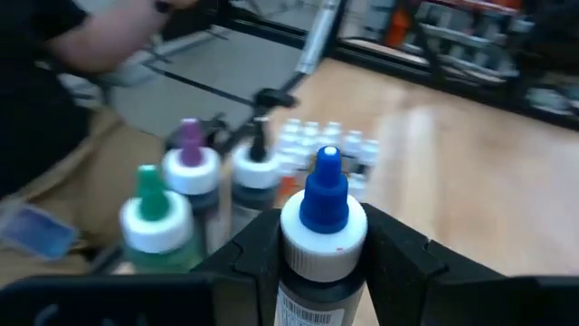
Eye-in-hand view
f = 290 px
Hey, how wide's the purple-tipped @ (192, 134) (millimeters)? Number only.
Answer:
11
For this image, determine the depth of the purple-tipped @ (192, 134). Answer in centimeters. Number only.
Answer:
15
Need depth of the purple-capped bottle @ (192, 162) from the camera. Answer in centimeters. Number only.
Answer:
15
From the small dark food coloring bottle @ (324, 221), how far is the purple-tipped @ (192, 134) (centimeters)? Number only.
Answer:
9
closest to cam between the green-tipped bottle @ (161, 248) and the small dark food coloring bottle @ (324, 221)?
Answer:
small dark food coloring bottle
